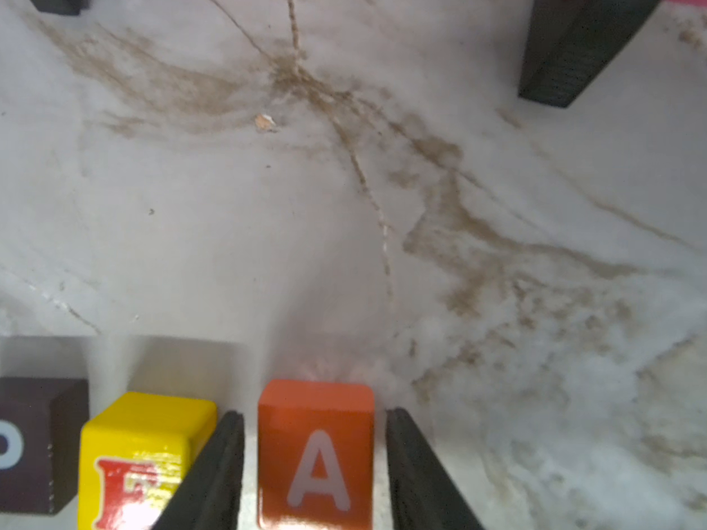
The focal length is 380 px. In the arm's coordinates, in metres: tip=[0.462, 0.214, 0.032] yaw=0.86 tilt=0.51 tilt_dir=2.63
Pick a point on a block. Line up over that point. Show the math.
Block: at (317, 456)
Where the gripper would land: (319, 432)
Error right in the picture ≈ 0.001 m
Error up in the picture ≈ -0.002 m
Picture right, in the arm's axes = (cos(yaw), sin(yaw)) = (cos(0.86), sin(0.86)) = (0.652, 0.758)
Picture up, in the arm's axes = (-sin(yaw), cos(yaw)) = (-0.758, 0.652)
Move = error right × picture right + error up × picture up = 0.001 × (0.652, 0.758) + (-0.002) × (-0.758, 0.652) = (0.002, -0.001) m
Target = tip + move = (0.462, 0.214) + (0.002, -0.001) = (0.464, 0.213) m
Length of the move = √(0.002² + (-0.001)²) = 0.002 m
Lined up before moving (within 0.02 m)? 0.002 < 0.02, so yes
